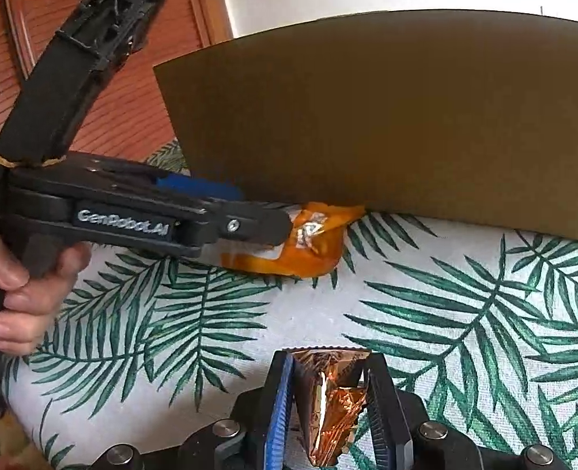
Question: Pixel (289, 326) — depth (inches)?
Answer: 6.3 inches

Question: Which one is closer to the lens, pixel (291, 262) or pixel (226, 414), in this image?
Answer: Pixel (226, 414)

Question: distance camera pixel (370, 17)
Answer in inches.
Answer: 5.7 inches

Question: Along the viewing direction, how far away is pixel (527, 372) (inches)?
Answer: 4.2 inches

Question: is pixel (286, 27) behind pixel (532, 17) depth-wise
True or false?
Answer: True

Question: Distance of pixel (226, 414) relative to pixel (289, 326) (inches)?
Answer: 2.0 inches

